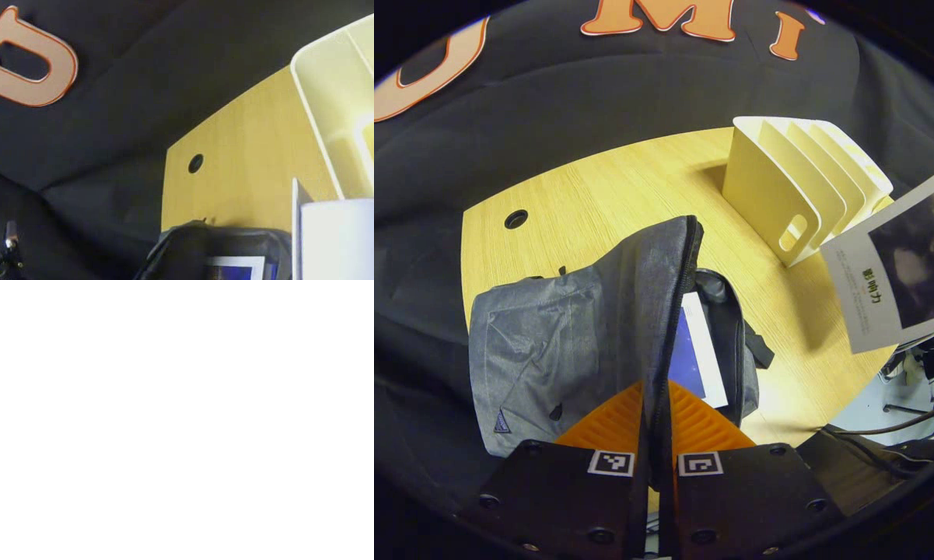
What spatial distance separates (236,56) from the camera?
2.195 feet

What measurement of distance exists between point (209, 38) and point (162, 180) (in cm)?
55.9

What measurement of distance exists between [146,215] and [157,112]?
440 millimetres

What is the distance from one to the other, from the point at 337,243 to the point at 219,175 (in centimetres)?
58.5

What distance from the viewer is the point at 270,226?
0.488 meters

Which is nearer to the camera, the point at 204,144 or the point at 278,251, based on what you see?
the point at 278,251

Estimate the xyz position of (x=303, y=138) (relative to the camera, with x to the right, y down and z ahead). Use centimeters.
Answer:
(21.2, -0.5, 53.0)

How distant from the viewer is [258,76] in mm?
723

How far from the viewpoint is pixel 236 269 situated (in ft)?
1.466

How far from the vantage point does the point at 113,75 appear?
0.694 m

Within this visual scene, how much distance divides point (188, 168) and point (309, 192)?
0.402 metres

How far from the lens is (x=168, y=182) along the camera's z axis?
86.6cm

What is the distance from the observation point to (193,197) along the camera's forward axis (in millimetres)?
726

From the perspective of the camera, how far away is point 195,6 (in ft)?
1.831

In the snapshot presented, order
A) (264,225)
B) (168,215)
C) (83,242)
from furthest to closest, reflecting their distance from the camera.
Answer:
1. (83,242)
2. (168,215)
3. (264,225)

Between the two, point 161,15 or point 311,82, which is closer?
point 311,82

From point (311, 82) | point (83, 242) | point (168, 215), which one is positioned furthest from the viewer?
point (83, 242)

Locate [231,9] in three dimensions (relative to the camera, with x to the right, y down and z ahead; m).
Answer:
(0.055, -0.296, 0.563)

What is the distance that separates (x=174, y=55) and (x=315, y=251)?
62.3 cm

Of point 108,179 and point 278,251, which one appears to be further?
point 108,179

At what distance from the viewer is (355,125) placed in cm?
41.7

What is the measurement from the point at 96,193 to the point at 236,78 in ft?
2.107

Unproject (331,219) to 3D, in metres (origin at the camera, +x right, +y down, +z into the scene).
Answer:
(0.056, 0.036, 0.107)
